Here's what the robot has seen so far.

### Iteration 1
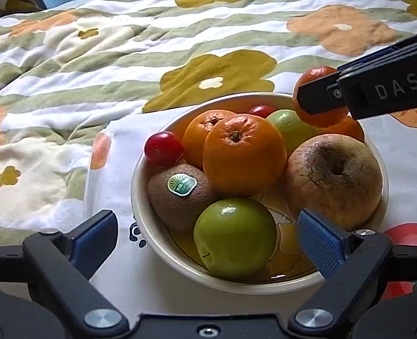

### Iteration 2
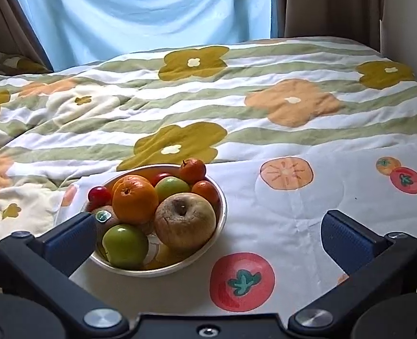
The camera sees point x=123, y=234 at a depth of 40.9 cm.
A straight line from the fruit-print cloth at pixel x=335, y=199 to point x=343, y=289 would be 44.7 cm long.
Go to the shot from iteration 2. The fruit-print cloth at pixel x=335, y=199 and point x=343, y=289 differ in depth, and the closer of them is point x=343, y=289.
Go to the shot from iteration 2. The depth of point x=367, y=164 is 54.4 cm.
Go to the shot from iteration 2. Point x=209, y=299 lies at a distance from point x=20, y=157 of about 86.9 cm.
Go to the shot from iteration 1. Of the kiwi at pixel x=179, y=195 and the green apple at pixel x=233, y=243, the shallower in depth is the green apple.
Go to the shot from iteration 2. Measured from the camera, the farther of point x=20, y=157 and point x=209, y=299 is point x=20, y=157.
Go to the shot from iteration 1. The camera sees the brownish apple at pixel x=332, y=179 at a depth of 22.2 cm.
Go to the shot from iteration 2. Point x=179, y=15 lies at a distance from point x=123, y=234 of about 148.9 cm.
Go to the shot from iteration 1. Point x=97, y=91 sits 77.8 cm from the camera.
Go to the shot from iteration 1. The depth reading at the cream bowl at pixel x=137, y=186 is 27.7 cm.
